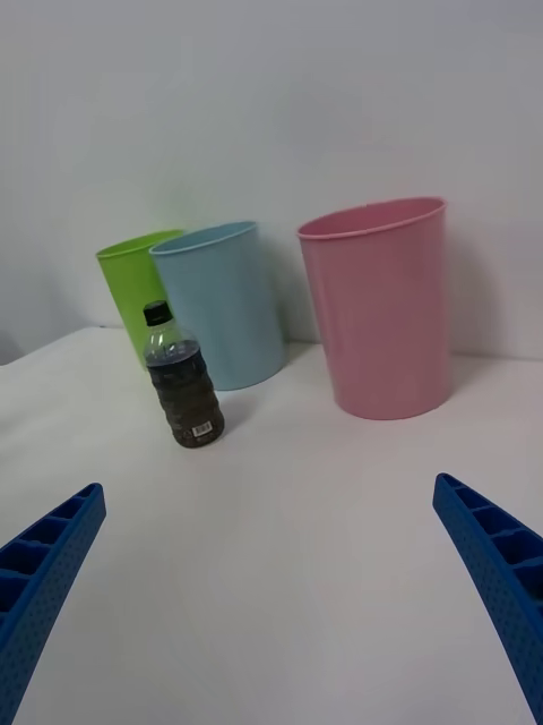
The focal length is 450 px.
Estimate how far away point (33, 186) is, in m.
1.021
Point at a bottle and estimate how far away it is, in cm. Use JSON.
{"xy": [183, 384], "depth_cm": 52.0}
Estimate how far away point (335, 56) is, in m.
0.524
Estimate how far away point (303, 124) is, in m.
0.588
